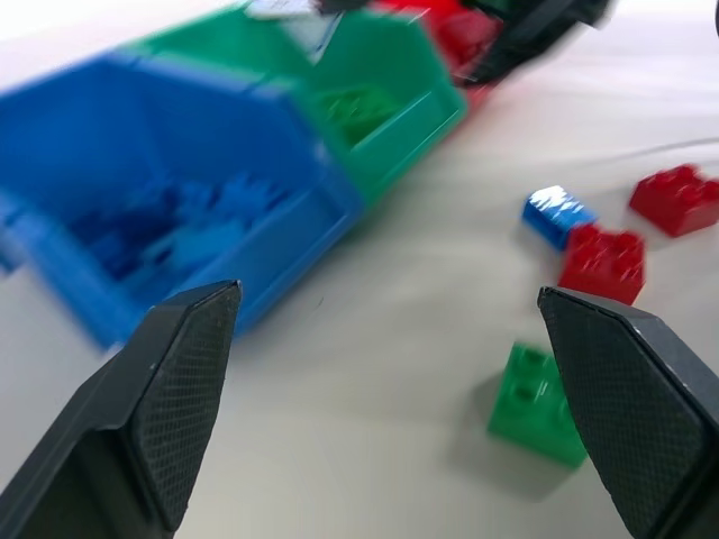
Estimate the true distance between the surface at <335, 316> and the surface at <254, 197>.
2.9 inches

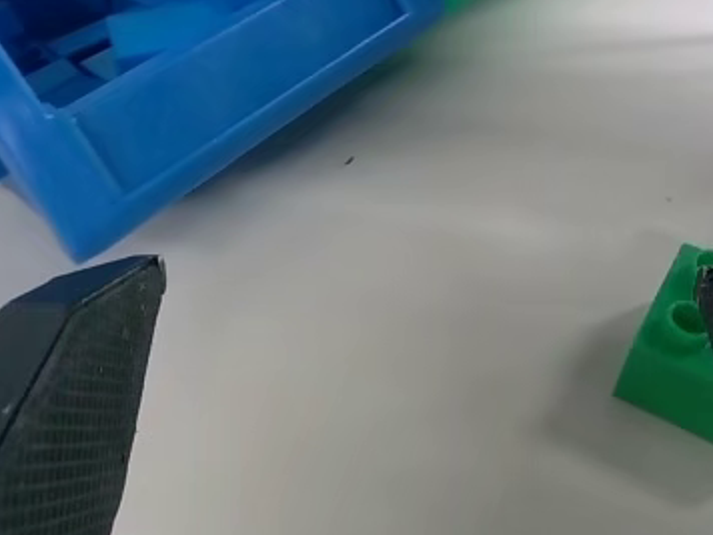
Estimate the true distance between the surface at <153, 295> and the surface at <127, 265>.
0.3 inches

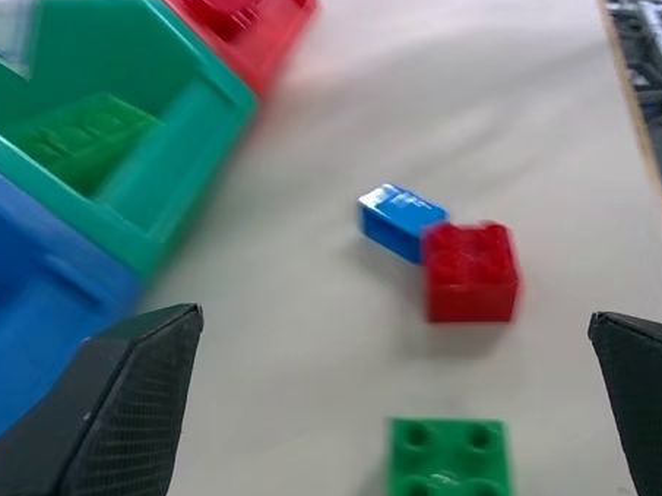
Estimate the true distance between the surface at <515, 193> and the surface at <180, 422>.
8.1 inches

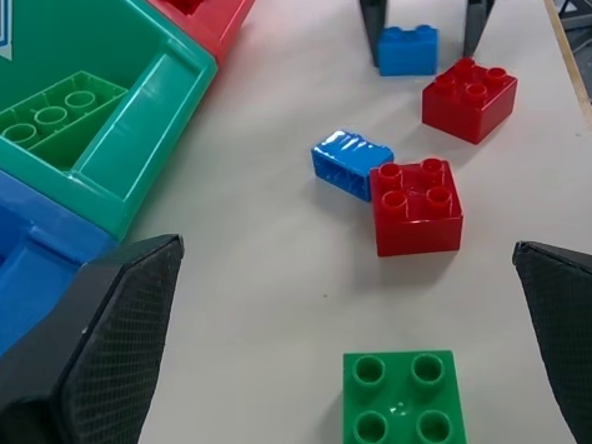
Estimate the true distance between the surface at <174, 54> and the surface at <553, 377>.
9.0 inches

